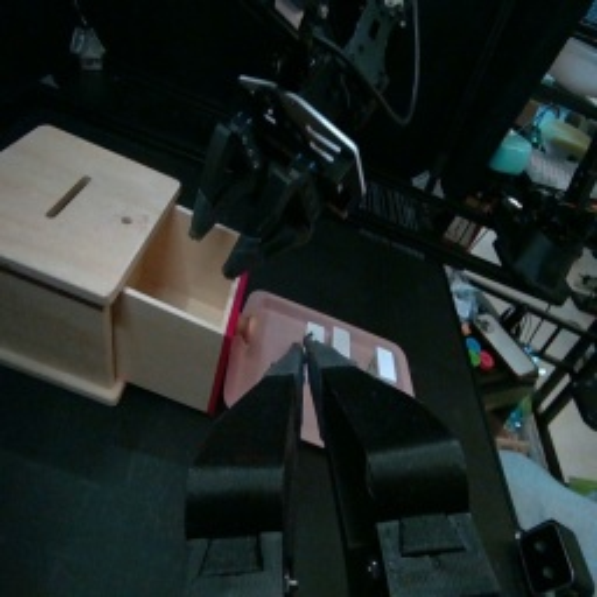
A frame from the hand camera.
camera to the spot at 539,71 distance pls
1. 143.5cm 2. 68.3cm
2.
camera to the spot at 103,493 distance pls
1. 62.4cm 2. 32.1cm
2.
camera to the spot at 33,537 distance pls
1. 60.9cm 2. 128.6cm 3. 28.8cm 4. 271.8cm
3.
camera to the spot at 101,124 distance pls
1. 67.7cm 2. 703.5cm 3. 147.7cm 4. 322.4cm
1.
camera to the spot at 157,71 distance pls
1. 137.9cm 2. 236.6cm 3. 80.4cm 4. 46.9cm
3.
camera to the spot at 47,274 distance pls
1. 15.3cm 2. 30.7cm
2.
